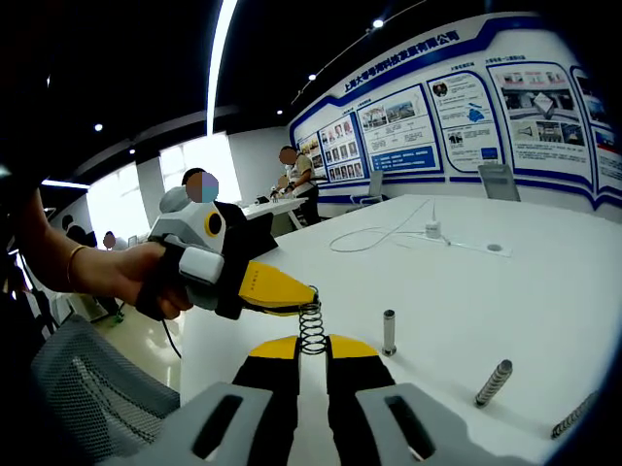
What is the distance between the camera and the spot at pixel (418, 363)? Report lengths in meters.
Maybe 0.165 meters.

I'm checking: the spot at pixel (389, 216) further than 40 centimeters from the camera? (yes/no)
Yes

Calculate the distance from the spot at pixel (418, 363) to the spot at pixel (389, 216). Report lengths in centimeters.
roughly 65.5 centimeters

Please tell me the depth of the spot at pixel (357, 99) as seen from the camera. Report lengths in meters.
That's 2.444 meters.

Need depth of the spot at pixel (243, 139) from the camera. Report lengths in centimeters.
Around 416.0 centimeters.

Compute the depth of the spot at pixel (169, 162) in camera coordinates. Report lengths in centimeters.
Somewhere near 349.0 centimeters.

